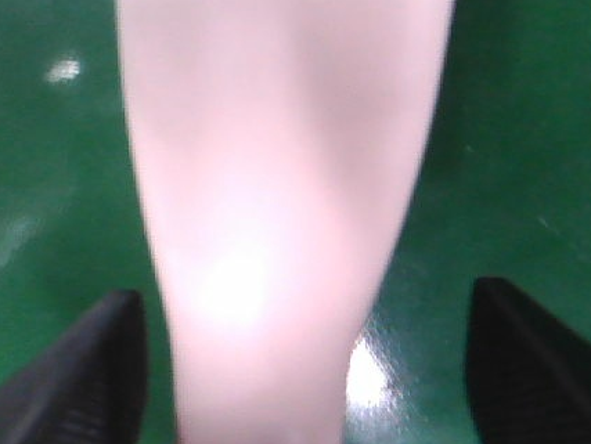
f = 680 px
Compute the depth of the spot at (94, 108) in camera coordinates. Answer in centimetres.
~13.1 cm
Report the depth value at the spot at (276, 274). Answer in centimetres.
~9.9 cm
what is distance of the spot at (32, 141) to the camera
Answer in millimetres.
~134 mm
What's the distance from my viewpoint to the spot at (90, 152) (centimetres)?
~13.5 cm
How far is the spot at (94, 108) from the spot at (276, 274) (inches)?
~2.2 in
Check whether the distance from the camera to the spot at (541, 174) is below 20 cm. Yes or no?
yes
